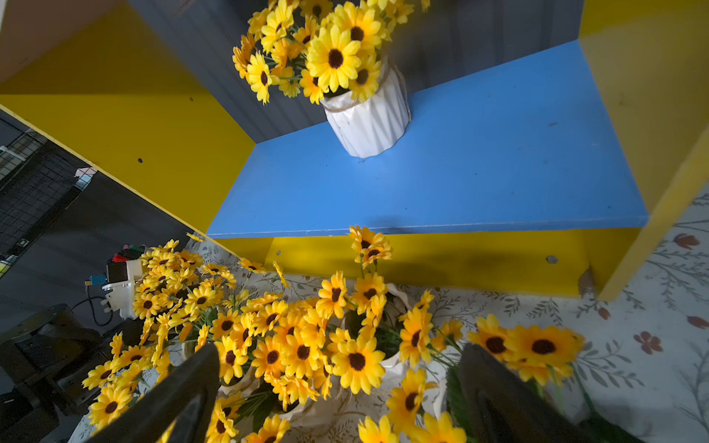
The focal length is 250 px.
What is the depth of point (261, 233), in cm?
34.2
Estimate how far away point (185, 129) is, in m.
0.396
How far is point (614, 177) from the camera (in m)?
0.173
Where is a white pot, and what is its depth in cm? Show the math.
Pixel: (367, 125)
Edges: (337, 136), (405, 90)
Apparent span = √((405 − 337)² + (136 − 90)²) = 82 px
True span ≈ 9.2 cm
Depth = focal length × true span ÷ apparent span = 250 × 9.2 ÷ 82 = 28.0 cm
